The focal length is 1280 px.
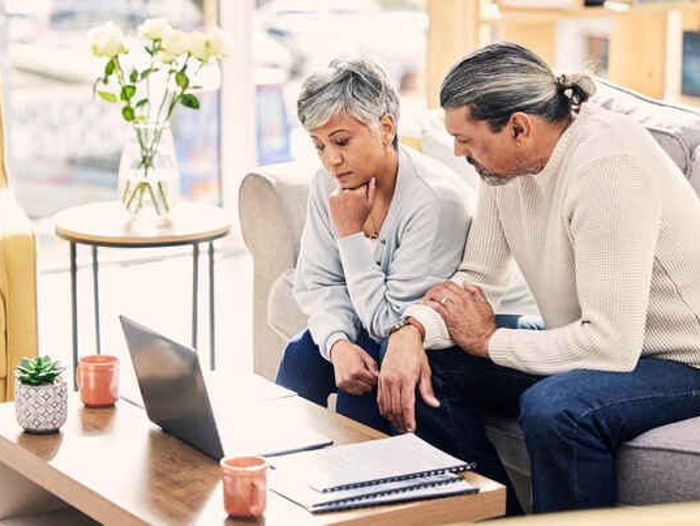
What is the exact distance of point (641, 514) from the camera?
2.28ft

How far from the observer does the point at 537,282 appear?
2.28 m

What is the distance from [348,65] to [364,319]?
1.54 ft

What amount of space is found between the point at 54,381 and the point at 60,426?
72 millimetres

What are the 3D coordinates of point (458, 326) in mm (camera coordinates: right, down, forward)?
(194, 115, 2298)

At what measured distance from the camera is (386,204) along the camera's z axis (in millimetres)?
2472

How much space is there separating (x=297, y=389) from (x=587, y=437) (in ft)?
2.22

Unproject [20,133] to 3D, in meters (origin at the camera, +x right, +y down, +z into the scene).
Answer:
(-1.22, -0.48, 4.76)

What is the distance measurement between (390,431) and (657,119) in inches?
36.5

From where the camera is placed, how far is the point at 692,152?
2674mm

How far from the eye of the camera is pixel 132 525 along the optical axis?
1723 mm

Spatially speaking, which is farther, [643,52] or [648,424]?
[643,52]

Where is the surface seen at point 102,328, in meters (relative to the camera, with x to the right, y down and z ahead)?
(-0.79, 0.21, 4.12)

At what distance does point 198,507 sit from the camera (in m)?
1.74

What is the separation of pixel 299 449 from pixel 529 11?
302 cm

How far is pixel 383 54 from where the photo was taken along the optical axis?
18.5ft

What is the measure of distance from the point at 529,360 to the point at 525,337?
0.04 meters

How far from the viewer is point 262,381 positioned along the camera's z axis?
89.9 inches

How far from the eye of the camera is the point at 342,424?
6.77 ft

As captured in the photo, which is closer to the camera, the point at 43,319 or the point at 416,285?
the point at 416,285

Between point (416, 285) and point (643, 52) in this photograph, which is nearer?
point (416, 285)
